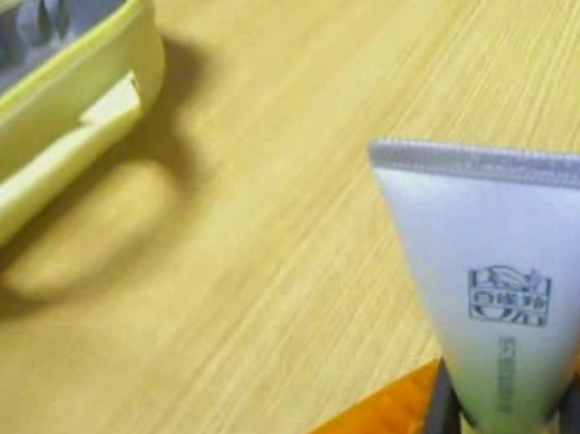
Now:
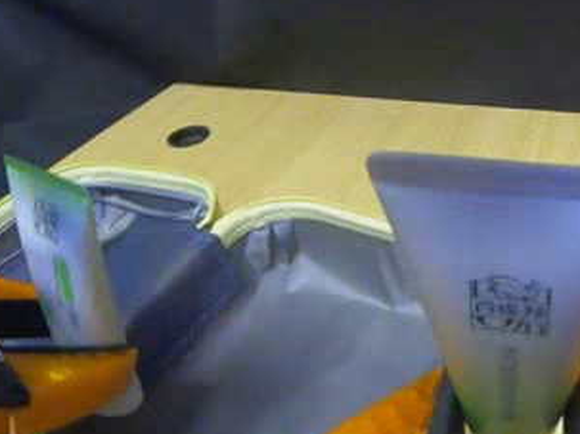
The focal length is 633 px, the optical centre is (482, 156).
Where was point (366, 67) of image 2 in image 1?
out of view
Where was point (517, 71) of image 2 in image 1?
out of view
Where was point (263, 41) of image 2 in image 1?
out of view
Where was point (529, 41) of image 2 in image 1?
out of view
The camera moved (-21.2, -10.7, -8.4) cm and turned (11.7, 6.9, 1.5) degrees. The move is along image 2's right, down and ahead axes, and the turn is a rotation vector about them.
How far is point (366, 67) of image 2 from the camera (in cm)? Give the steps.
Match in image 1: out of view, so can't triangulate
Estimated depth ≈ 69.5 cm
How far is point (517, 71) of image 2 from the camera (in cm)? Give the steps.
Match in image 1: out of view, so can't triangulate
Estimated depth ≈ 66.1 cm
